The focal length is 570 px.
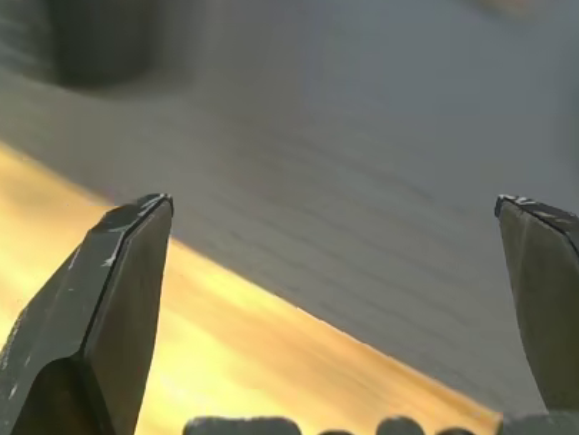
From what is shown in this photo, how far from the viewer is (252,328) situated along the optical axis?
38.8 centimetres

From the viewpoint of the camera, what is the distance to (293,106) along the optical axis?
306 millimetres

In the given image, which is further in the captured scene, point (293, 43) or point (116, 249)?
point (293, 43)

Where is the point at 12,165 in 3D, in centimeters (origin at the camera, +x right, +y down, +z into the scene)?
(-25.5, -4.8, 51.6)

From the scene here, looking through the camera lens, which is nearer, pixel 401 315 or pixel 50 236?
pixel 401 315

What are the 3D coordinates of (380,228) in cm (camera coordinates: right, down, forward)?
(5.1, 0.6, 31.9)

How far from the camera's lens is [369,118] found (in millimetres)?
283

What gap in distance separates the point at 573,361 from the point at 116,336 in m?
0.074

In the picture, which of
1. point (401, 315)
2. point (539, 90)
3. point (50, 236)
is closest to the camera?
point (539, 90)

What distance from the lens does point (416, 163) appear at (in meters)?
0.282

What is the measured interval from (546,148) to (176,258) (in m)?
0.284

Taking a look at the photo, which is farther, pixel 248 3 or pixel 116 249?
pixel 248 3

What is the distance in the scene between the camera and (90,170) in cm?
45.7

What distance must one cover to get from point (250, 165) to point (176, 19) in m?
0.097

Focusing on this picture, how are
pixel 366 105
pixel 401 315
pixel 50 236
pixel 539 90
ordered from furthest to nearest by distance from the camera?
pixel 50 236
pixel 401 315
pixel 366 105
pixel 539 90

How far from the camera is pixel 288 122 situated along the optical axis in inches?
12.41

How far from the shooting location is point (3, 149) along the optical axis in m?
0.523

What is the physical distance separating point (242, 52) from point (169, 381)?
0.669ft

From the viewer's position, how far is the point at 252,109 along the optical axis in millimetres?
325

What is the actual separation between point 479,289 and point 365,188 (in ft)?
0.266

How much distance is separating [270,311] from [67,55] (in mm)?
238

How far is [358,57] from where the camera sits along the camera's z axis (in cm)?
26.7

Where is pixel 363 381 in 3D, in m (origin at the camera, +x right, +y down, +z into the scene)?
(0.046, 0.102, 0.359)
